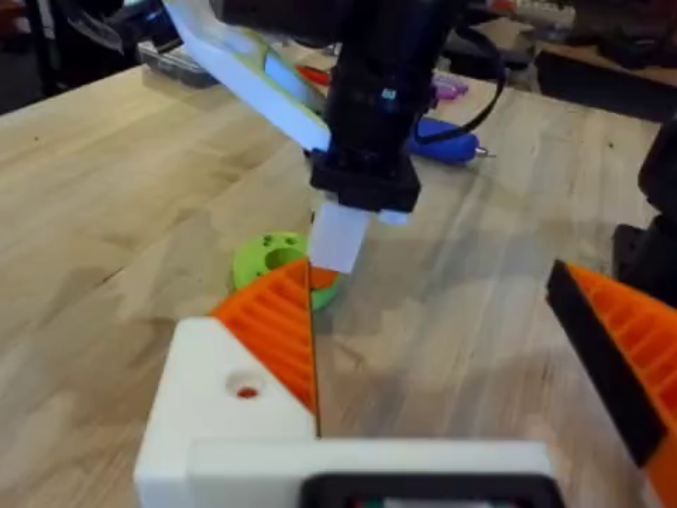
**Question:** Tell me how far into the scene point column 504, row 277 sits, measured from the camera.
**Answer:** ~480 mm

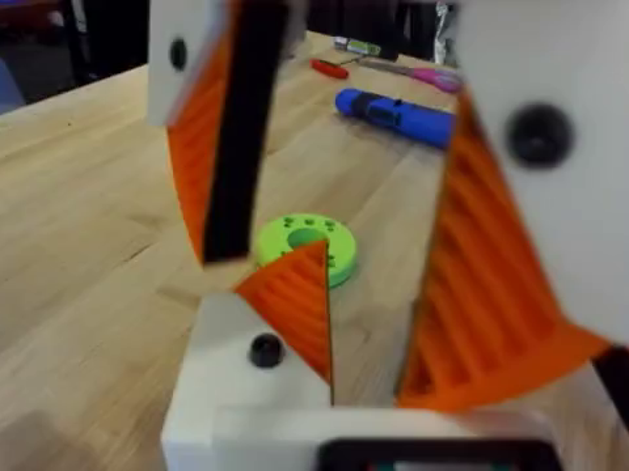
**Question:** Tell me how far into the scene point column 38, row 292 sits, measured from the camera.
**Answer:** ~374 mm

